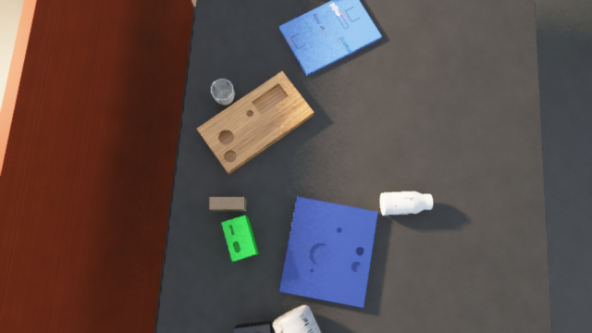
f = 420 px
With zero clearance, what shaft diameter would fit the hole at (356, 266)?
approx. 2.0 cm
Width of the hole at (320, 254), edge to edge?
approx. 4.3 cm
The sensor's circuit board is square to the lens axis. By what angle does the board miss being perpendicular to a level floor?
approx. 79°
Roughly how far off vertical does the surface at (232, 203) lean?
approx. 90°
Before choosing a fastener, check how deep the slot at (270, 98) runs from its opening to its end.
approx. 1.5 cm
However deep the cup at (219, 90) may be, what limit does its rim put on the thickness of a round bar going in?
approx. 4.3 cm
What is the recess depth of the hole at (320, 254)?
approx. 0.4 cm
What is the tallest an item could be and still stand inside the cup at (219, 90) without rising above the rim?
approx. 4.0 cm
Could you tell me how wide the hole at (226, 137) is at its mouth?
approx. 3.2 cm
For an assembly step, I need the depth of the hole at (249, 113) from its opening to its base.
approx. 1.0 cm
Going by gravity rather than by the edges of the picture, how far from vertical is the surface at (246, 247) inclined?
approx. 90°
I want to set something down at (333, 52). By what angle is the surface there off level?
approx. 0°
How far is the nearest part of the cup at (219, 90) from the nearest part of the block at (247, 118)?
approx. 0.8 cm
